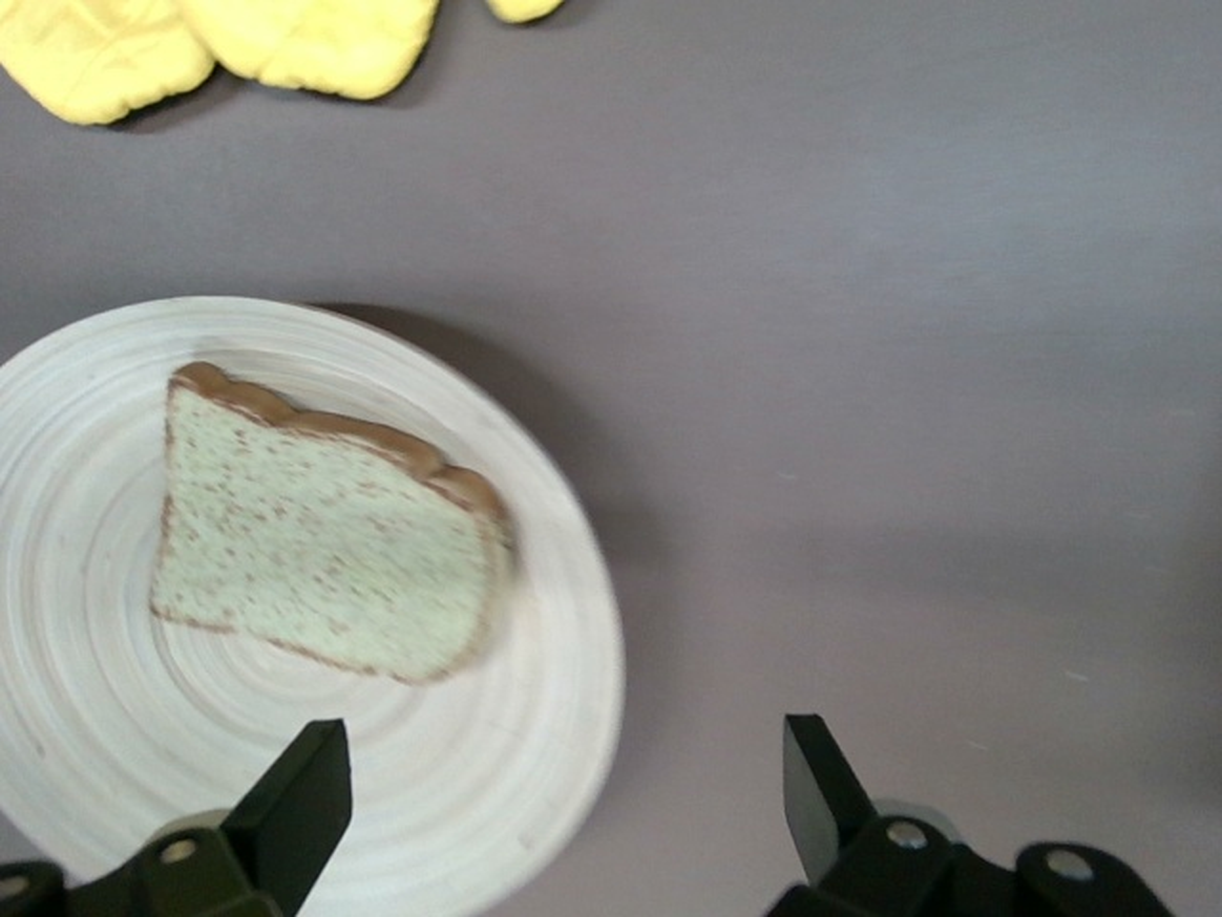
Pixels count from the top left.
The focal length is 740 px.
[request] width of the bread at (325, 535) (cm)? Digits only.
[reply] 14.0
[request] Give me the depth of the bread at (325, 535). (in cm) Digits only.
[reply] 29.7
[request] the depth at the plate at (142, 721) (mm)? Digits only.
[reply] 343
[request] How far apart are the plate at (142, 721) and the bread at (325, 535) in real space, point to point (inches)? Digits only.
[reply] 5.8
